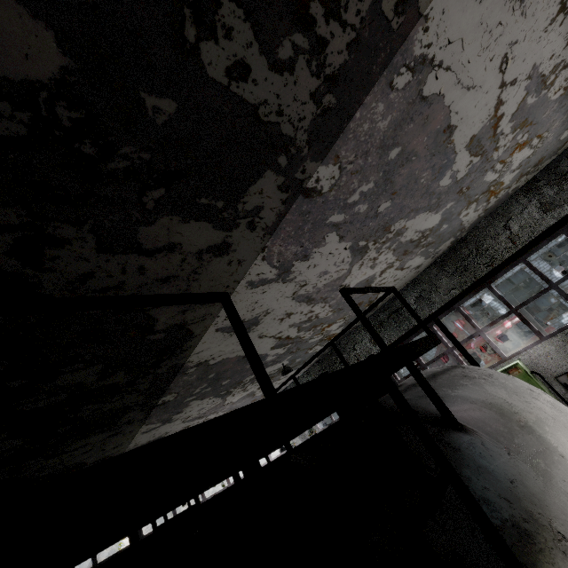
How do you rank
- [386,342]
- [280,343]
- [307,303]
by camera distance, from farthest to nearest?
1. [386,342]
2. [280,343]
3. [307,303]

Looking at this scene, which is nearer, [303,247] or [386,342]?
[303,247]

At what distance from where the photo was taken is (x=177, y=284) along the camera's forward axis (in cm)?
504

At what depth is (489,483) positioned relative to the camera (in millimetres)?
2395

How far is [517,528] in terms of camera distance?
2.07 meters

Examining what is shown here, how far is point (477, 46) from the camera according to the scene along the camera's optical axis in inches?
162

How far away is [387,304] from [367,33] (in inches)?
441

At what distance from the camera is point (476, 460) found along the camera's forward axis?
262 cm

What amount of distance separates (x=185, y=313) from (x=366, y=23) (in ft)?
17.5

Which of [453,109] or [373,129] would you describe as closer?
[373,129]

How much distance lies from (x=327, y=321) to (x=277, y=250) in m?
6.06

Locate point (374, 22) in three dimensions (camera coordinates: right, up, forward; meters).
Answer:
(1.00, 2.90, 3.15)

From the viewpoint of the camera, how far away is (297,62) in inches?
122

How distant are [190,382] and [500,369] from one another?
10567 mm

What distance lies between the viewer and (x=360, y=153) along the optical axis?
15.3 ft

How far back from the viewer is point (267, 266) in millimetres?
5984

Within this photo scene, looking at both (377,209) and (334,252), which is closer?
(377,209)

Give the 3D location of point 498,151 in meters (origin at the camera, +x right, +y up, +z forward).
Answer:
(5.20, 3.22, 6.89)

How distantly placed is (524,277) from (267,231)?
5012cm

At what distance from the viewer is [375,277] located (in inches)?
384

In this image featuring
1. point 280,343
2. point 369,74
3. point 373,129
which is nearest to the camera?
point 369,74

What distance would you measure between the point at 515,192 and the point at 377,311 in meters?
6.73

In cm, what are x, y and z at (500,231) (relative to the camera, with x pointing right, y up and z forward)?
(768, 187, 1005)
